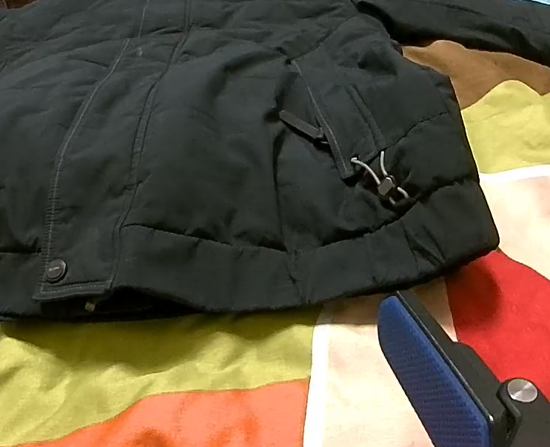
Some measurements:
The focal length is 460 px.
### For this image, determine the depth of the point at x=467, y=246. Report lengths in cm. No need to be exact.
Approximately 21 centimeters.

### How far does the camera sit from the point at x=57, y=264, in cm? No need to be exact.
Estimated at 23 centimeters.

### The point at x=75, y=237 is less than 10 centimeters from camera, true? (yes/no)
No

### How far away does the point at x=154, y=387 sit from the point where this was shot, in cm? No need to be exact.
21 centimeters from the camera.

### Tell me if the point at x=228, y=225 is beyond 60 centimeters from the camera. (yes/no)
No

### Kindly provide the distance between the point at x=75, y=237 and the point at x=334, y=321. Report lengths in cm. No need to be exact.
The distance is about 15 centimeters.

